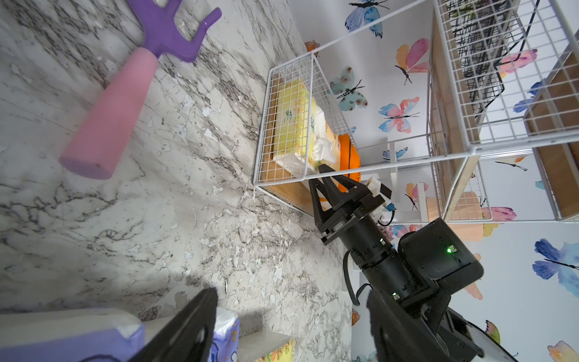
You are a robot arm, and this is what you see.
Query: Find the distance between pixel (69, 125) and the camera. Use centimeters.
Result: ~13.3 centimeters
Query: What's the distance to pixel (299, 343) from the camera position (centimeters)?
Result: ~36.1 centimeters
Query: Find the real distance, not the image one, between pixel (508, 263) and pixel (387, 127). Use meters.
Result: ~0.512 meters
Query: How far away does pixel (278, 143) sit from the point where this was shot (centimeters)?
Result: ~28.8 centimeters
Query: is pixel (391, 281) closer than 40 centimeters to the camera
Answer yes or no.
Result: Yes
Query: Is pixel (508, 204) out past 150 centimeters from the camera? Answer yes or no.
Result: No
